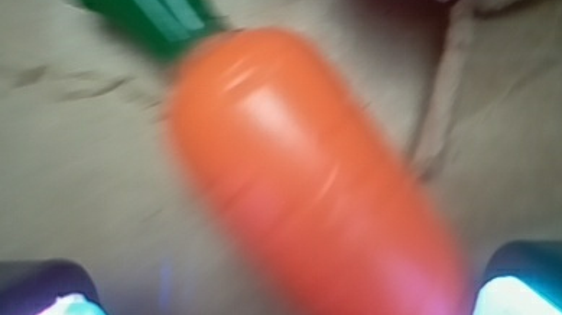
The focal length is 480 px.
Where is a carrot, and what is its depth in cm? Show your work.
Pixel: (305, 197)
Endpoints: (225, 233), (373, 124)
Apparent size = sqrt((373 - 225)^2 + (233 - 124)^2) = 184 px
Real size ≈ 2.8 cm
Depth = focal length * real size / apparent size = 480 * 2.8 / 184 = 7.3 cm
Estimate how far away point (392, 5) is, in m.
0.09
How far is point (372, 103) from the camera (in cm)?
9.2
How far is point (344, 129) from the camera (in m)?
0.07
